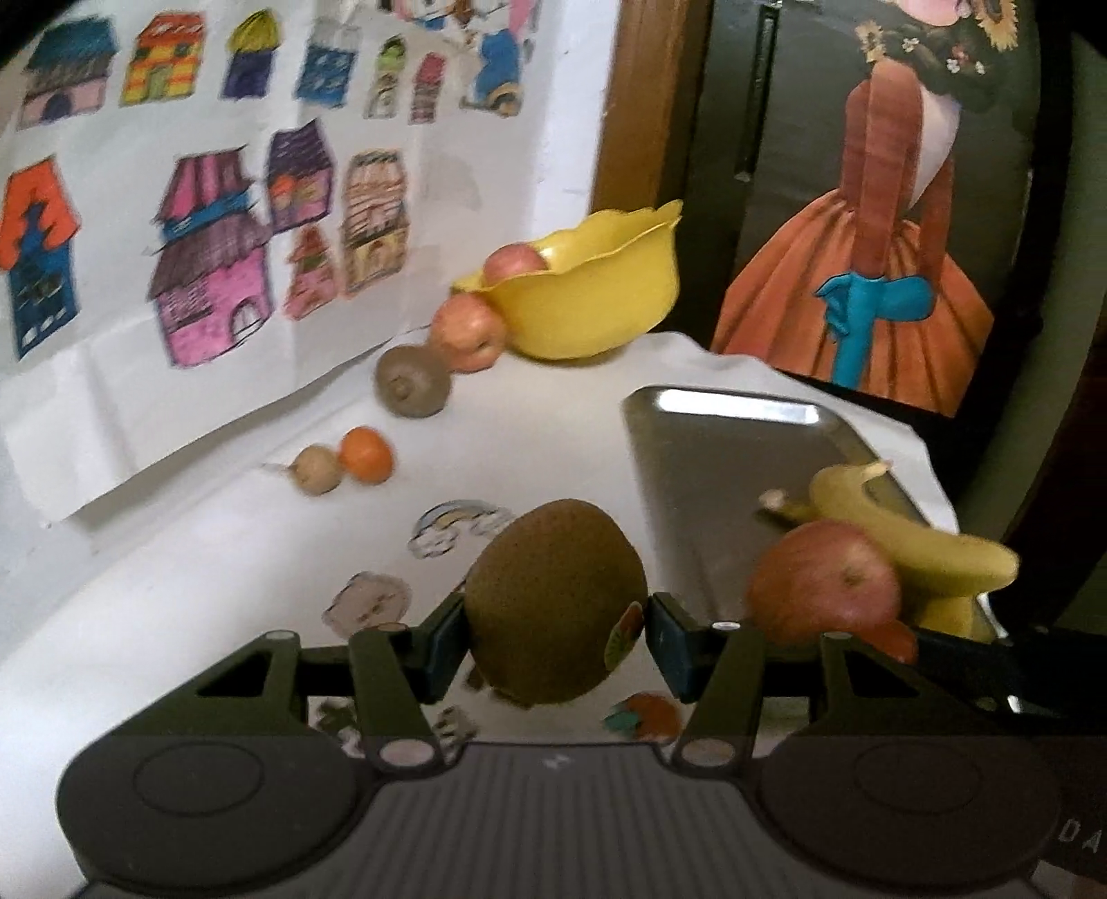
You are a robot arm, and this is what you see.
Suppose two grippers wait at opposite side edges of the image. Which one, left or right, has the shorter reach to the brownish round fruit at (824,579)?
Right.
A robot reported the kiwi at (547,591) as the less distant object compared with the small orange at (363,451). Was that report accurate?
Yes.
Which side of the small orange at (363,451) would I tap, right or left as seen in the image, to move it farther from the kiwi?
Right.
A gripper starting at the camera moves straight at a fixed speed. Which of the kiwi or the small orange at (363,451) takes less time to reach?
The kiwi.
